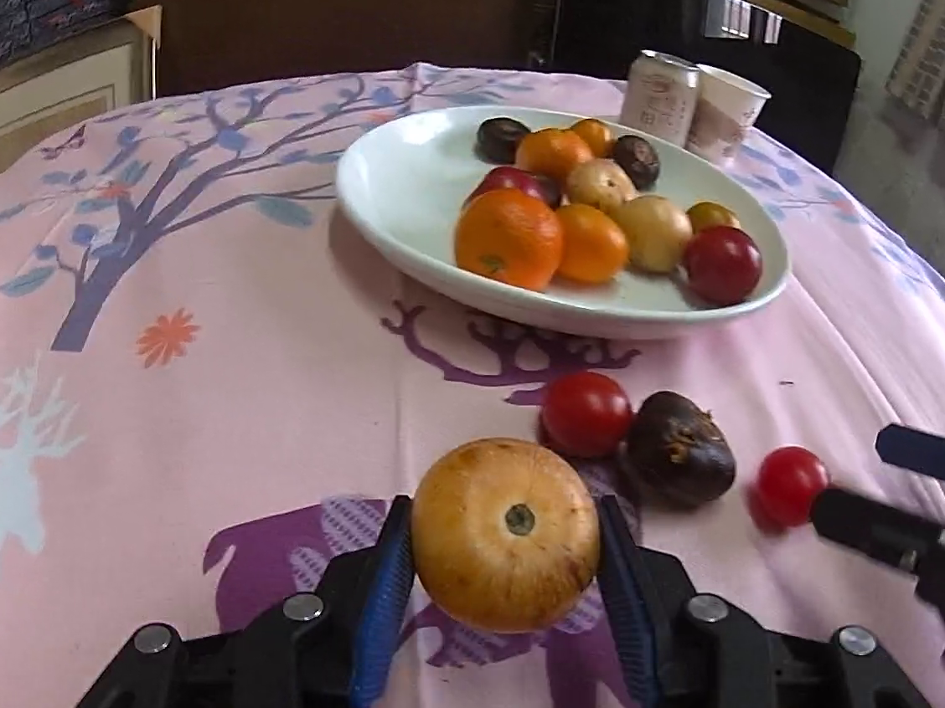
Suppose a cable pulls the tan round fruit at (x=503, y=529) and the red tomato at (x=587, y=412) toward the lens at the same speed. Does the red tomato at (x=587, y=412) arrive first?
no

If a depth image from this camera shows near things brighter, would the red tomato at (x=587, y=412) appear darker than the tan round fruit at (x=503, y=529)?
yes

Swinging the camera to the right, is the dark fruit at (x=676, y=450) lost from view later or earlier than the middle of the current shot?
later

Should a planner that only sees the left half of the picture be able to grasp the dark fruit at (x=676, y=450)?
no

Using top-left origin pixel coordinates, which of the large orange at (x=508, y=238) or the dark fruit at (x=676, y=450) has the maximum vertical coordinate?
the dark fruit

